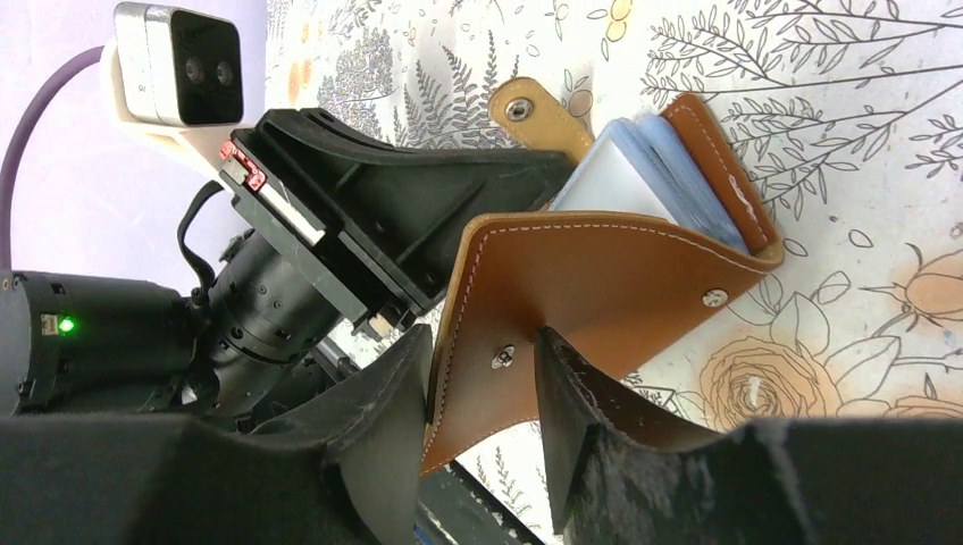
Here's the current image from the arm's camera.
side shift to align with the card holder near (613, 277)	Right 3 centimetres
